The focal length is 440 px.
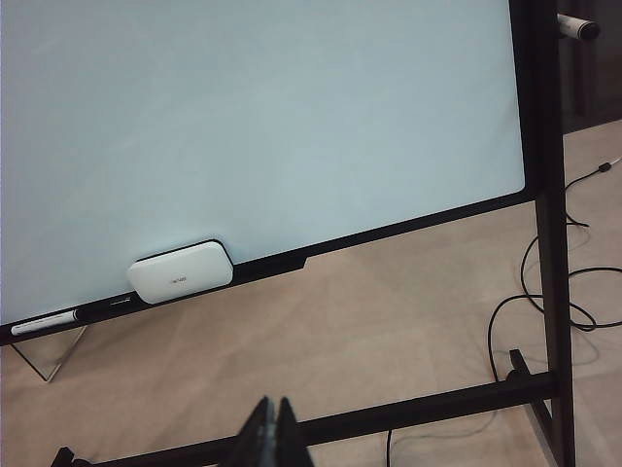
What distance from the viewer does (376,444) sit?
106.3cm

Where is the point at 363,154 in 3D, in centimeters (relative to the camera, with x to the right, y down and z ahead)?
(5.4, -8.8, 50.1)

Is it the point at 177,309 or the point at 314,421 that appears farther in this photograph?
the point at 177,309

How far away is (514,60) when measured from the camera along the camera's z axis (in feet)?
1.462

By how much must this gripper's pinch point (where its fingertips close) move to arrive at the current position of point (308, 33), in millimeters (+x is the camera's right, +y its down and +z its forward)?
(1, -232, 341)

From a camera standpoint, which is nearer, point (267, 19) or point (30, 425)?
point (267, 19)

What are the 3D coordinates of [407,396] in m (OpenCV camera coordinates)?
(0.236, 0.424, 1.146)

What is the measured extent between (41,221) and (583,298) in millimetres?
1287

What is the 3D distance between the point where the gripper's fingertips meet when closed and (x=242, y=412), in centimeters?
129.8

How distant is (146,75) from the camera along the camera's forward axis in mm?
460

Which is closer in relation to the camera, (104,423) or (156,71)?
(156,71)

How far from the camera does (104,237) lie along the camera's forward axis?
56.5 cm

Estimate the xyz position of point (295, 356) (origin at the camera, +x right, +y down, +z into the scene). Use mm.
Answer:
(-65, 394, 1400)

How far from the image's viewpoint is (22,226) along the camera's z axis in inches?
21.92

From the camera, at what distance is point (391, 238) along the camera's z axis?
1.771 m

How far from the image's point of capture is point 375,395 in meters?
1.181

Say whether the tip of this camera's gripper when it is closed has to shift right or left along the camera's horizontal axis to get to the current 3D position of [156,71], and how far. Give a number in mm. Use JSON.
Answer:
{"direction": "left", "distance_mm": 156}

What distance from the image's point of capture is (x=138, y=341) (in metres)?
1.758

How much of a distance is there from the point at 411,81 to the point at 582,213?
134.1 cm

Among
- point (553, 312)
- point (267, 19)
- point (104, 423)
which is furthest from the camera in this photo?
point (104, 423)

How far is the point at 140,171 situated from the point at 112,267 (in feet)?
0.497

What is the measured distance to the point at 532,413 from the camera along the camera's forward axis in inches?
39.52

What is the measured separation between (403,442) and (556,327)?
568mm

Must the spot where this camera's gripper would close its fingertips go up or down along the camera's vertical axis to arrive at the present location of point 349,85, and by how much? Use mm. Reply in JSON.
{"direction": "up", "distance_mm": 190}

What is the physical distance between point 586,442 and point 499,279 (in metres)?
0.553

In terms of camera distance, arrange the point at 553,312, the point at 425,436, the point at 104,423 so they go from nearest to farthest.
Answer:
the point at 553,312
the point at 425,436
the point at 104,423

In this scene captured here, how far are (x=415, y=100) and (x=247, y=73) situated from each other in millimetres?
178
